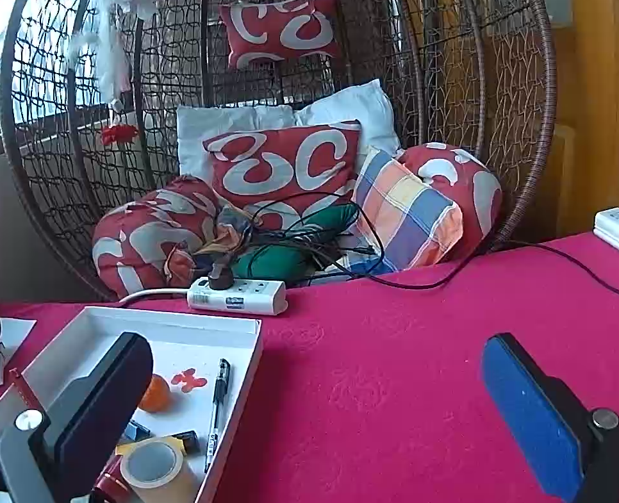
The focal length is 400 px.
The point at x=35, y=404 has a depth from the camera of 0.32 m.
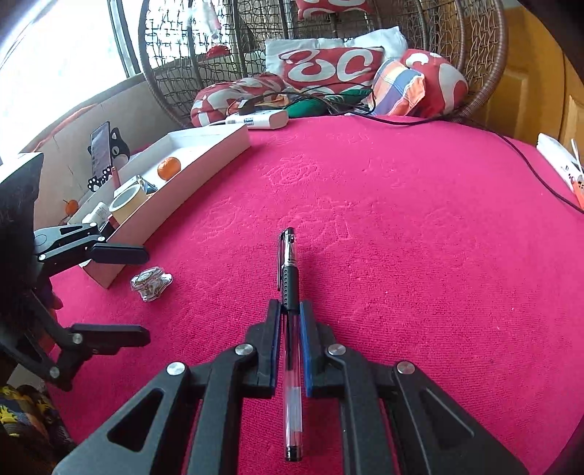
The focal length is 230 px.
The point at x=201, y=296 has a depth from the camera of 0.16 m.
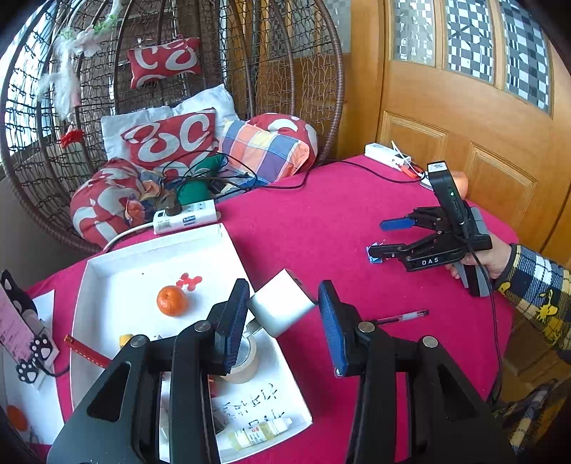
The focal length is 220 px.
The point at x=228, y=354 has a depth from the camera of 0.07 m.
